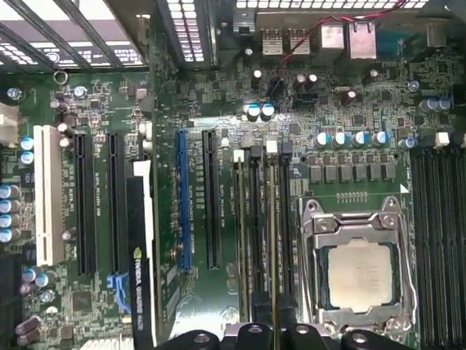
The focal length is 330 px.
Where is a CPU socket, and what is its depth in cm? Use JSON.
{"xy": [360, 277], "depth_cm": 21.4}
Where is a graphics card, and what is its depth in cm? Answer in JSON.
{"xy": [145, 252], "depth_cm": 14.5}
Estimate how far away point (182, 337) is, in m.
0.104
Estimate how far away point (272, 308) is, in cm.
14.2
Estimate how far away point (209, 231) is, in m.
0.208
